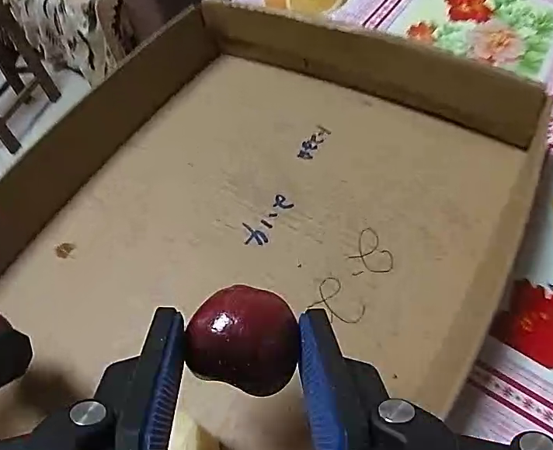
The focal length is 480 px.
Determine whether the point at (410, 368) is positioned farther from the camera than the point at (481, 26). Return a boolean.

False

How much distance lies between the point at (483, 382) and the point at (410, 368), point to point? Reply in plain English.

approx 0.029 m

Relative to the point at (483, 382), how far back does the point at (149, 59) sit? Reply in plain English.

Looks like 0.096 m.

Distance of the point at (106, 119) from camera < 0.1 m? Return a boolean.

False

Would the point at (402, 435) be more than 0.04 m from the camera in this shot? Return a boolean.

True

Judging from the image, how far is the point at (149, 59) from the point at (482, 202)? Reply in plain English.

Around 0.190 m.

Estimate the distance between the camera and the point at (482, 202). Reply in plain English.

Maybe 0.193 m.

In the actual world, the point at (481, 26) is how far from the point at (402, 435)? Reply in plain English.

It comes to 0.257 m.

